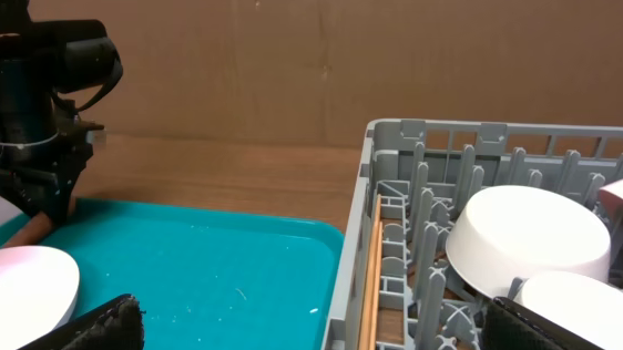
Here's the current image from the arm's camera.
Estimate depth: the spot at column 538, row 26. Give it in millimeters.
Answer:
489 millimeters
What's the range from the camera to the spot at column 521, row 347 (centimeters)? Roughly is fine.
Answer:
8 centimeters
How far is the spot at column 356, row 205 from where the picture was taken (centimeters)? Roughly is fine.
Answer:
28 centimeters
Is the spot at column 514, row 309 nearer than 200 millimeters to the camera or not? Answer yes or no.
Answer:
yes
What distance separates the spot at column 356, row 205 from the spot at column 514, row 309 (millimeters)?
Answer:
194 millimeters
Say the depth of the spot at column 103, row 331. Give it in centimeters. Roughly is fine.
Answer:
8 centimeters
